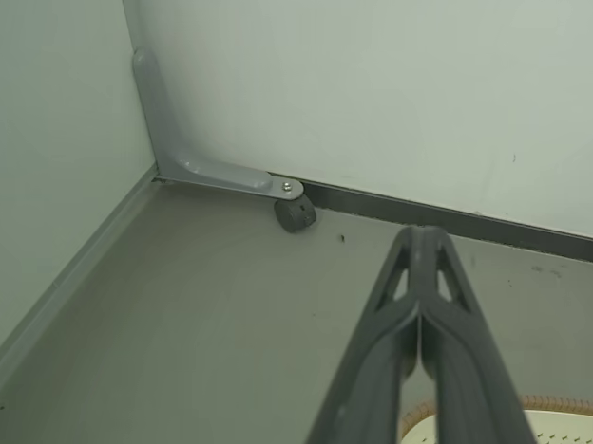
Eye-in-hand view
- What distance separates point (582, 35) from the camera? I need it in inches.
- 18.3 in
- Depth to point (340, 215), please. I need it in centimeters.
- 75.5 cm
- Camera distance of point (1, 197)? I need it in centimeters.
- 50.9 cm
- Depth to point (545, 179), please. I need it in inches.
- 23.7 in
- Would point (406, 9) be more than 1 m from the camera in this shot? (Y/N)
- N
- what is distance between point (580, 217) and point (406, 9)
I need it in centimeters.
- 40.3 cm
